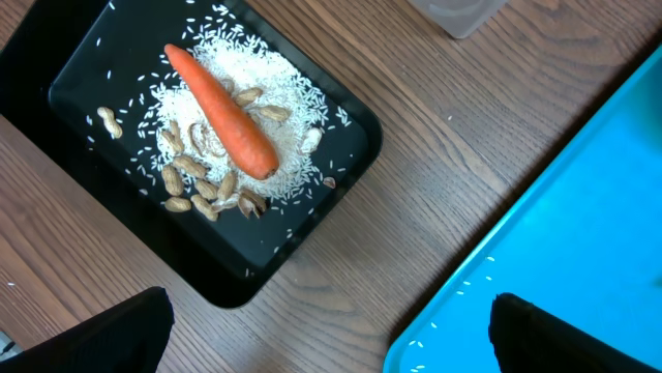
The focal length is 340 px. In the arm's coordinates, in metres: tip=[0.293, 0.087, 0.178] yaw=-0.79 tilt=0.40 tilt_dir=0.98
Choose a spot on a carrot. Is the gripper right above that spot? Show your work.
Carrot: at (251, 151)
Spot straight below the gripper: (350, 215)
Offset right in the picture ≈ -0.069 m
Offset up in the picture ≈ 0.050 m
Picture right, in the arm's axes = (cos(yaw), sin(yaw)) = (cos(-0.79), sin(-0.79)) = (0.704, -0.710)
Picture up, in the arm's axes = (-sin(yaw), cos(yaw)) = (0.710, 0.704)
Move = offset right * picture right + offset up * picture up = -0.069 * (0.704, -0.710) + 0.050 * (0.710, 0.704) = (-0.013, 0.084) m
Target = tip + move = (0.293, 0.087) + (-0.013, 0.084) = (0.280, 0.171) m
Length of the move = sqrt((-0.013)^2 + 0.084^2) = 0.085 m
Lined up (within 0.02 m)? 0.085 >= 0.02, so no
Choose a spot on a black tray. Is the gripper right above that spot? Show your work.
Black tray: at (56, 86)
Spot straight below the gripper: (350, 215)
Offset right in the picture ≈ -0.256 m
Offset up in the picture ≈ 0.108 m
Picture right, in the arm's axes = (cos(yaw), sin(yaw)) = (cos(-0.79), sin(-0.79)) = (0.704, -0.710)
Picture up, in the arm's axes = (-sin(yaw), cos(yaw)) = (0.710, 0.704)
Move = offset right * picture right + offset up * picture up = -0.256 * (0.704, -0.710) + 0.108 * (0.710, 0.704) = (-0.104, 0.258) m
Target = tip + move = (0.293, 0.087) + (-0.104, 0.258) = (0.189, 0.345) m
Length of the move = sqrt((-0.104)^2 + 0.258^2) = 0.278 m
Lined up (within 0.02 m)? 0.278 >= 0.02, so no
